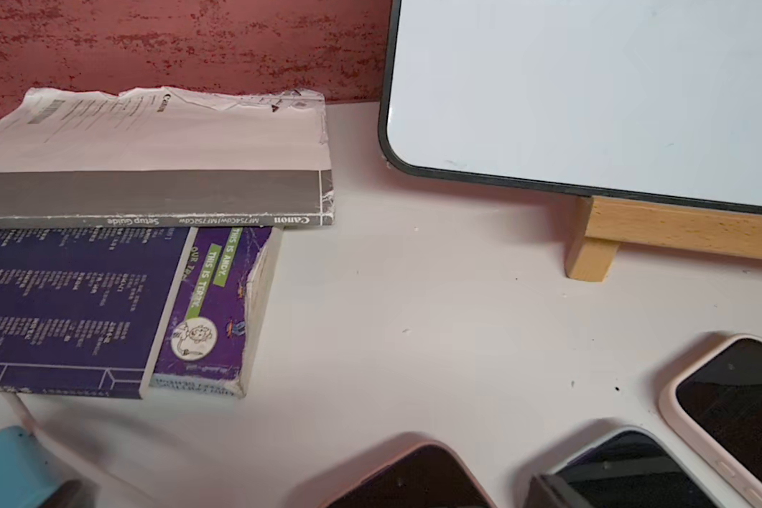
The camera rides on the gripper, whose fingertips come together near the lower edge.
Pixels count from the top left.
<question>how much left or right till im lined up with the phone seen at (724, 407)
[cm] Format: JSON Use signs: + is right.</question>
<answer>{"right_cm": 19.6}</answer>
